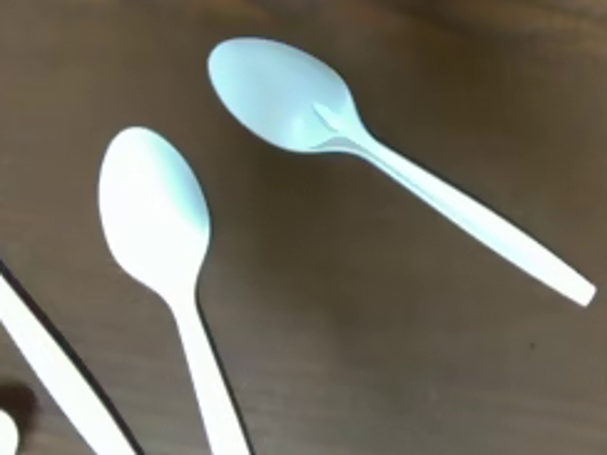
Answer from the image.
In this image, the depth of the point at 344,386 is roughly 28.8 cm.
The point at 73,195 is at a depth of 30.3 cm.
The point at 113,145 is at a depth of 30.4 cm.
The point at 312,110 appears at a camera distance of 30.2 cm.
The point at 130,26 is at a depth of 31.3 cm.
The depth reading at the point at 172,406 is 28.9 cm.
